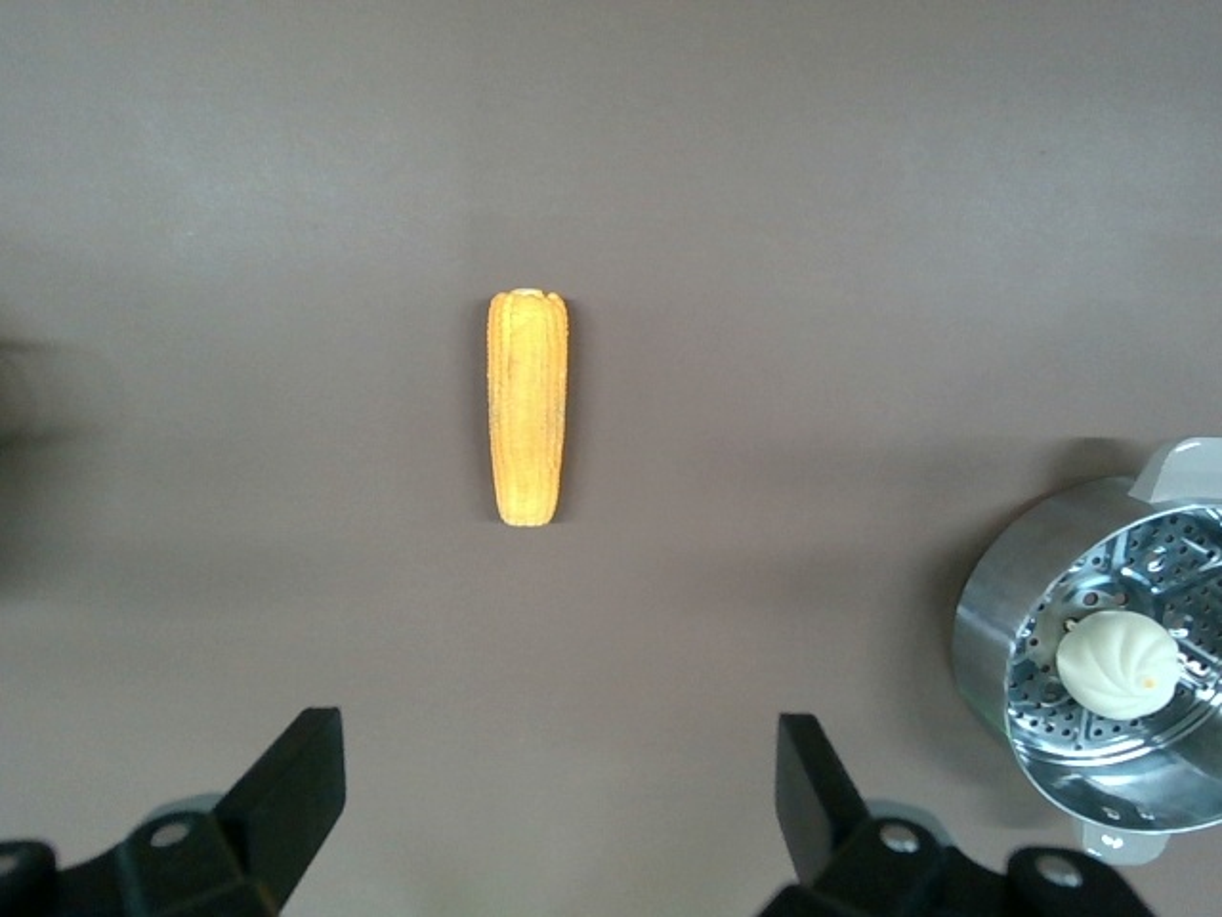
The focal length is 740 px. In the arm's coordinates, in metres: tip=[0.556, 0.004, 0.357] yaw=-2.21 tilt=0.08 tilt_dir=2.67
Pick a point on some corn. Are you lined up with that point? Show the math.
Corn: pixel (527, 319)
Spot straight below the gripper: (588, 445)
Offset right in the picture ≈ -0.035 m
Offset up in the picture ≈ 0.087 m
Picture right, in the arm's axes = (cos(yaw), sin(yaw)) = (cos(-2.21), sin(-2.21)) = (-0.597, -0.803)
Picture up, in the arm's axes = (-sin(yaw), cos(yaw)) = (0.803, -0.597)
Move = offset right × picture right + offset up × picture up = -0.035 × (-0.597, -0.803) + 0.087 × (0.803, -0.597) = (0.091, -0.024) m
New position = tip + move = (0.556, 0.004) + (0.091, -0.024) = (0.647, -0.020) m
Length of the move = √(0.091² + (-0.024)²) = 0.094 m
Lined up (within 0.02 m)? 0.094 ≥ 0.02, so no
